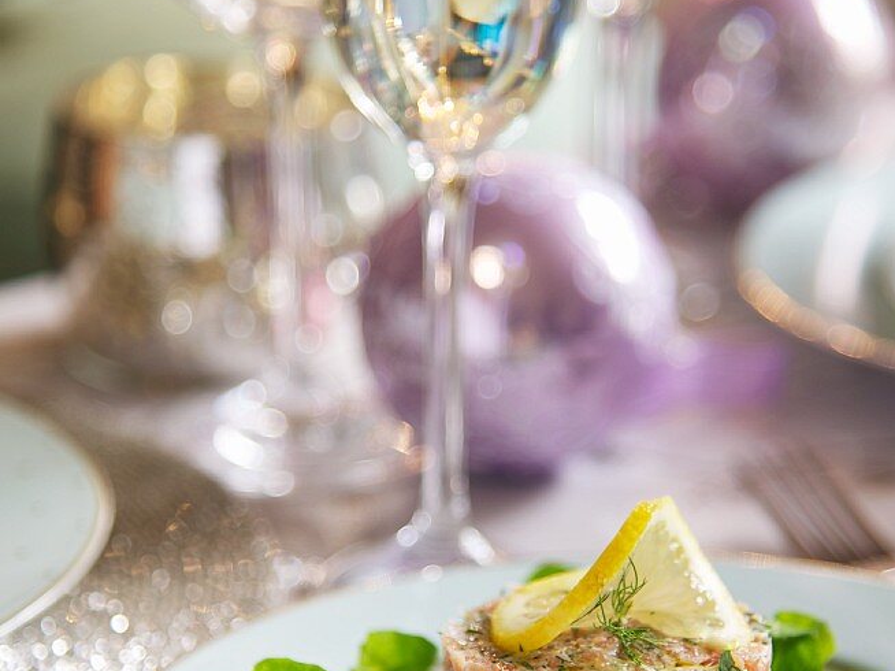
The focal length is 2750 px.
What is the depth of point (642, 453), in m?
0.883
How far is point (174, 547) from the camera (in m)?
0.747
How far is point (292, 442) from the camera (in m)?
0.885
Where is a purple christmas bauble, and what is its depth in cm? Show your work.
Position in the image: (535, 315)
Edge pixels: (400, 414), (653, 228)
Apparent span = sqrt((653 - 400)^2 + (414 - 228)^2) = 314 px
Actual span: about 9.8 cm
Depth = focal length * actual span / apparent span = 2750 * 9.8 / 314 = 85.8 cm
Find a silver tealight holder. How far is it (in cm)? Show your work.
Position in the image: (193, 214)
Edge pixels: (70, 307), (346, 102)
Apparent span = sqrt((346 - 70)^2 + (307 - 102)^2) = 344 px
Actual span: about 11.7 cm
Depth = focal length * actual span / apparent span = 2750 * 11.7 / 344 = 93.5 cm
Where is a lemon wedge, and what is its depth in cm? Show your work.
Position in the image: (647, 571)
Edge pixels: (494, 612), (716, 574)
Apparent span = sqrt((716 - 494)^2 + (612 - 574)^2) = 225 px
Actual span: about 5.3 cm
Depth = focal length * actual span / apparent span = 2750 * 5.3 / 225 = 64.8 cm
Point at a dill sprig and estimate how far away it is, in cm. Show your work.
Position in the image: (620, 612)
Edge pixels: (627, 659), (630, 558)
Apparent span = sqrt((630 - 627)^2 + (659 - 558)^2) = 101 px
Actual span: about 2.4 cm
Depth = focal length * actual span / apparent span = 2750 * 2.4 / 101 = 65.3 cm
